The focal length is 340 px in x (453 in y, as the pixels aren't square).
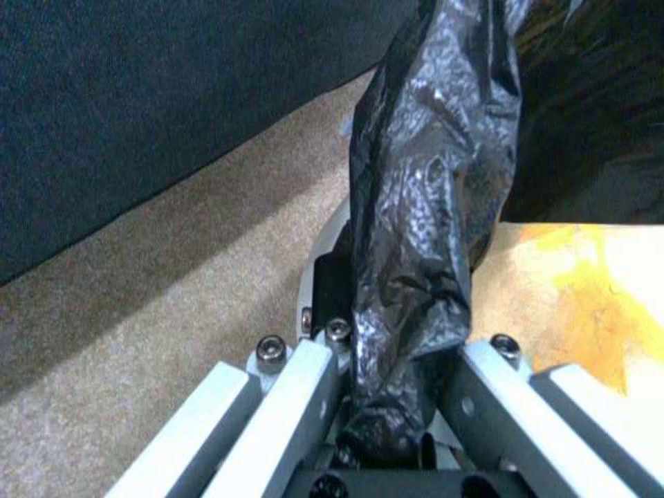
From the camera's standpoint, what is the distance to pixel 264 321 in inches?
16.03

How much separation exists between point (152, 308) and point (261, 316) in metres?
0.121

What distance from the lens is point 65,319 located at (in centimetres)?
35.1

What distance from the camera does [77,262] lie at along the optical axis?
14.50 inches

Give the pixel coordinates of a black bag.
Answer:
(415, 229)

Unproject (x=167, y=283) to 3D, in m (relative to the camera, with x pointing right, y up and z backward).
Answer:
(-0.187, -0.030, -0.388)

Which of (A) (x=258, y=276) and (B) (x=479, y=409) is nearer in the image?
(B) (x=479, y=409)

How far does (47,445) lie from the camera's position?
319mm

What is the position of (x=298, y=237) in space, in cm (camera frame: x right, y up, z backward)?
(-4.2, 1.1, -44.8)

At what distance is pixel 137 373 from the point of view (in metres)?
0.356

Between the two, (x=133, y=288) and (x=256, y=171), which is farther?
(x=256, y=171)

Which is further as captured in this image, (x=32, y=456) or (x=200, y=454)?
(x=32, y=456)

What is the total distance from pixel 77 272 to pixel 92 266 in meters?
0.015

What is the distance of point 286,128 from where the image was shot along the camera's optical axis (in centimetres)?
49.1

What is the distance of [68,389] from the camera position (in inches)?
13.19

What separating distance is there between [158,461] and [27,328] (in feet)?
1.282

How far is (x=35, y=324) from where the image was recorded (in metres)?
0.342

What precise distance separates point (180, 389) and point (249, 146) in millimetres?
246
